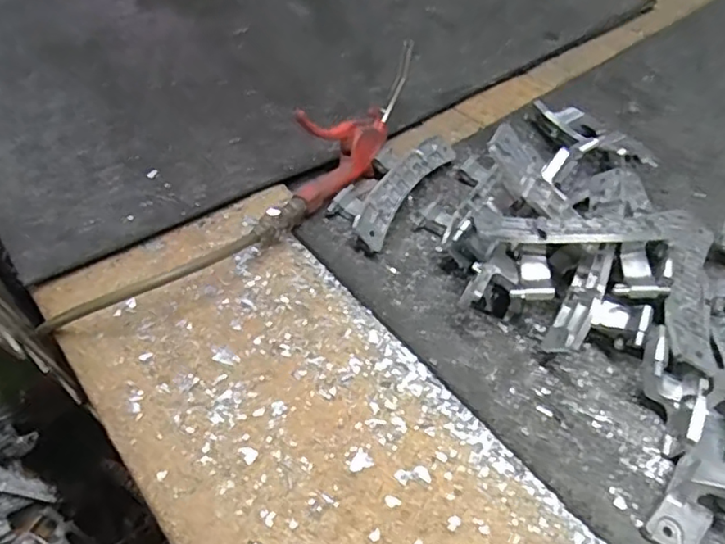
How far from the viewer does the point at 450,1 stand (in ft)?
2.623

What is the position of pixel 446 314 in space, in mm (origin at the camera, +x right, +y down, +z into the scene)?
(65, 33, 475)

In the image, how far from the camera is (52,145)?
0.594 metres

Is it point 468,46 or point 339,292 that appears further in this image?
point 468,46

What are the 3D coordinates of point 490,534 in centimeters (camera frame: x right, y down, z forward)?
(7.6, 15.7, 36.5)

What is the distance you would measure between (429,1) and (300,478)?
64.8cm

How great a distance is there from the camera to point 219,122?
62.1 cm

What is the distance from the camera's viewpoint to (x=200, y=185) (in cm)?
55.6

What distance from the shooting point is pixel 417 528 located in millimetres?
368

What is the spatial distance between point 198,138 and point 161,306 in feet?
0.658

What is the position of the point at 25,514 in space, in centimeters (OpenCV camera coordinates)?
(-51.6, 37.2, 93.7)

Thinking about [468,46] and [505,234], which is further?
[468,46]

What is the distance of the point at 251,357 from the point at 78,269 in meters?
0.168

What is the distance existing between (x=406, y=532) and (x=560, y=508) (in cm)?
9.6

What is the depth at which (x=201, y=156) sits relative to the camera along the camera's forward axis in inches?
22.88

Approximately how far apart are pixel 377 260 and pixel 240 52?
36.5cm

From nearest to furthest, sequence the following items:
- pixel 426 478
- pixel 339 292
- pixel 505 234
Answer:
pixel 426 478
pixel 505 234
pixel 339 292

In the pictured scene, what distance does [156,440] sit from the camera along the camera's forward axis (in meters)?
0.400

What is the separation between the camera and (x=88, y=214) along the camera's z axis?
53.5 centimetres

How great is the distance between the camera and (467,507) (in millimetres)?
375

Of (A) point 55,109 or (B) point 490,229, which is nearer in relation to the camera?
(B) point 490,229

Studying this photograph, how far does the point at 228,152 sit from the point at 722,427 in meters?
0.464

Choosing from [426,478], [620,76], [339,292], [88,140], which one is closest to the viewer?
[426,478]
